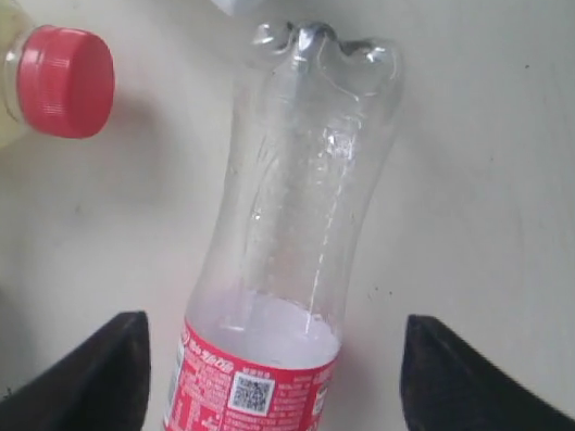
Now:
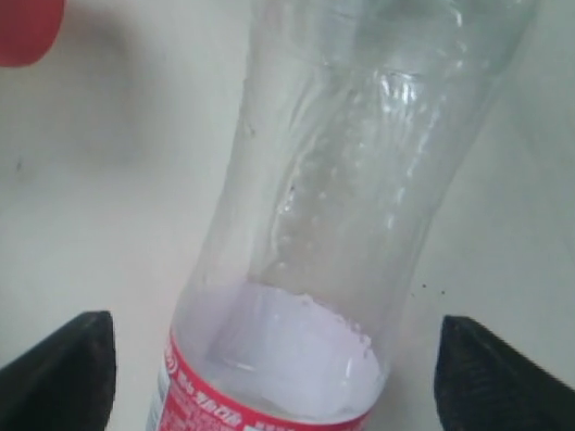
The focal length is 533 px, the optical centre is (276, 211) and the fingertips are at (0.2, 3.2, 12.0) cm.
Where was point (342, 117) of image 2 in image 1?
[290, 161]
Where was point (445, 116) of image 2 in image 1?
[357, 157]
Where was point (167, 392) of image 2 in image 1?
[183, 358]
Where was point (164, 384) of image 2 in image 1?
[180, 354]
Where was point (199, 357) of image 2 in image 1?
[204, 328]
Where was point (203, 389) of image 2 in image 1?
[207, 348]
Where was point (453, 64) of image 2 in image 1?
[355, 123]
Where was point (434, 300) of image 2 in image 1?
[385, 299]
